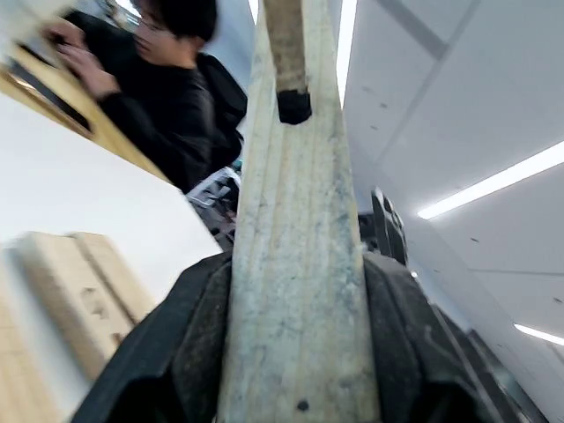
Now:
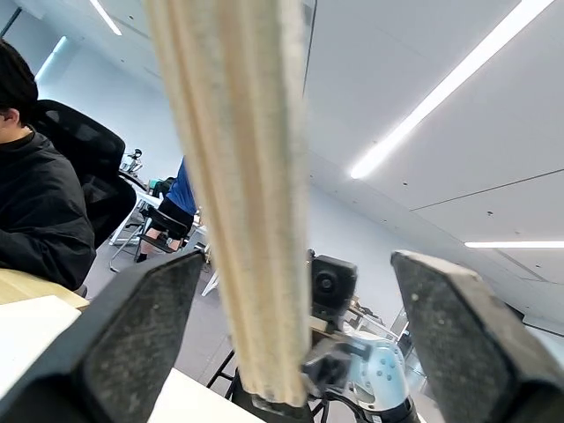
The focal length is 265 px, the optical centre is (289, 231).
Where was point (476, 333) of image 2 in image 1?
on the gripper
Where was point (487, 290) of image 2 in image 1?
on the gripper
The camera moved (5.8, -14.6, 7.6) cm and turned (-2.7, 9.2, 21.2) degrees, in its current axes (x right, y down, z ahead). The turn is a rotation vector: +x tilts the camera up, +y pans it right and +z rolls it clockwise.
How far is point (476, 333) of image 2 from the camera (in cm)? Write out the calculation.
In image 1: it moves with the camera, so can't triangulate
Depth ≈ 5.5 cm
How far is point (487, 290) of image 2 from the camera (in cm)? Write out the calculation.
In image 1: it moves with the camera, so can't triangulate
Depth ≈ 6.4 cm
